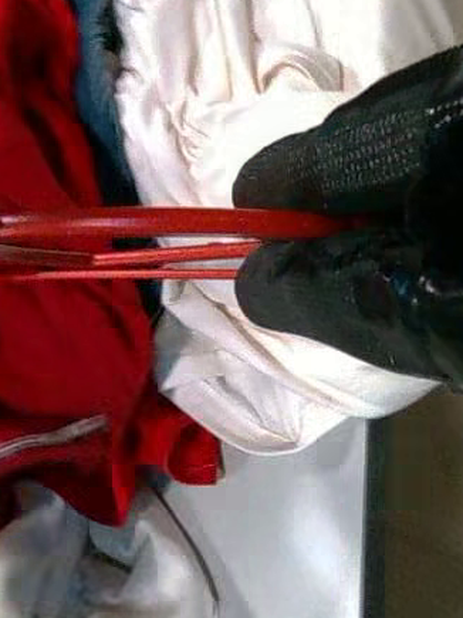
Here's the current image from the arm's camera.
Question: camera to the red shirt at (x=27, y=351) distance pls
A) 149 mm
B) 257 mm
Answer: B) 257 mm

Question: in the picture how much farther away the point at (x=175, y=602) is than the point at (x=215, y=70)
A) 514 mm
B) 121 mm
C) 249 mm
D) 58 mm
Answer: D) 58 mm

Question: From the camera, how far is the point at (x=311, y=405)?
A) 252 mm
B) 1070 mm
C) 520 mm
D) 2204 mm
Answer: A) 252 mm

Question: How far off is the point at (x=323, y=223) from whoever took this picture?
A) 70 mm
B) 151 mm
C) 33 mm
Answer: A) 70 mm

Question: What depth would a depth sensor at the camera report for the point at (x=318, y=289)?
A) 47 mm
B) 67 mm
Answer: B) 67 mm

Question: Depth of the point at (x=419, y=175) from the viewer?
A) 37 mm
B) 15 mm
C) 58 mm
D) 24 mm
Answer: C) 58 mm

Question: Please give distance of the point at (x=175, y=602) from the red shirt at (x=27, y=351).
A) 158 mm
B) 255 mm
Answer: A) 158 mm

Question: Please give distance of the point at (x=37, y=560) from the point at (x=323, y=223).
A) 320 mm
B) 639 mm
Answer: A) 320 mm

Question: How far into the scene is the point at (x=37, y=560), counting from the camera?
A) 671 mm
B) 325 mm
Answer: B) 325 mm

